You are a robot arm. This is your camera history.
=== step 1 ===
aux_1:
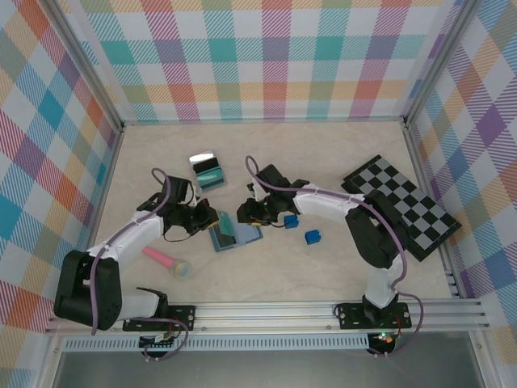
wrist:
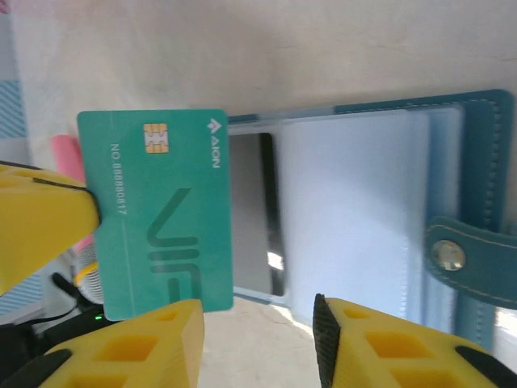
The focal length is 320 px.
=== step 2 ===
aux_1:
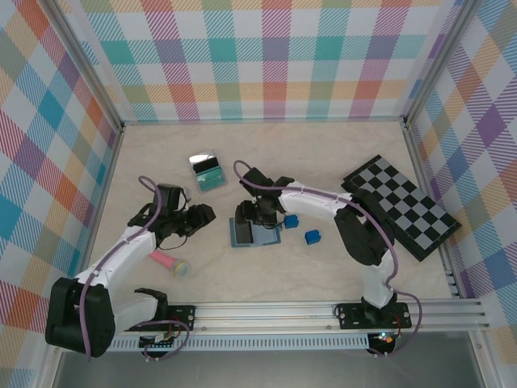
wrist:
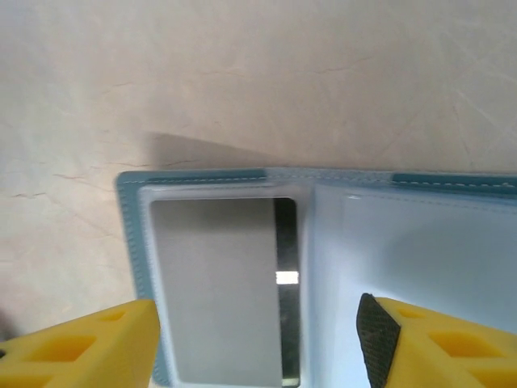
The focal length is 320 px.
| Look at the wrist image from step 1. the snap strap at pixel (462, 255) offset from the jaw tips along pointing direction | 0.7 cm |
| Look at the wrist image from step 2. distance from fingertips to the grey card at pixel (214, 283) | 3.7 cm |
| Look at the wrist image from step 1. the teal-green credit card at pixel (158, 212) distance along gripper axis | 4.0 cm |
